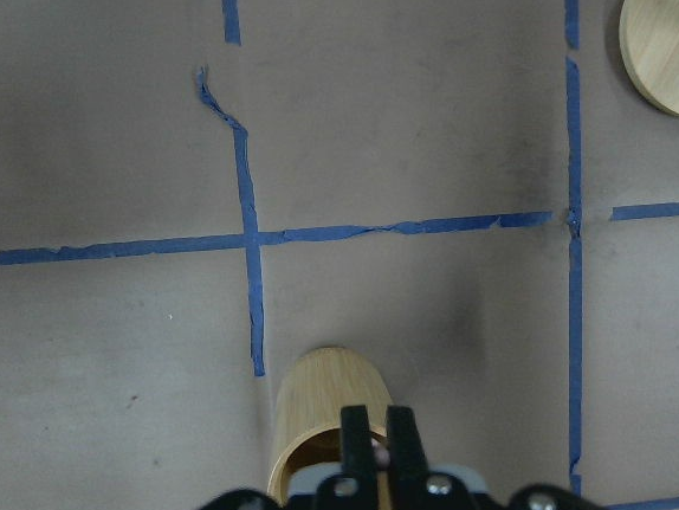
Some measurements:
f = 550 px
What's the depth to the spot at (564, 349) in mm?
416mm

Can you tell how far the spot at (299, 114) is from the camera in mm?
376mm

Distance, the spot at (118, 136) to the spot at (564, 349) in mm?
358mm

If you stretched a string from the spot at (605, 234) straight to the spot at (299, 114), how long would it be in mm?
240mm

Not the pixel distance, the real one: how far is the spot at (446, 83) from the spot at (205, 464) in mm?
328mm

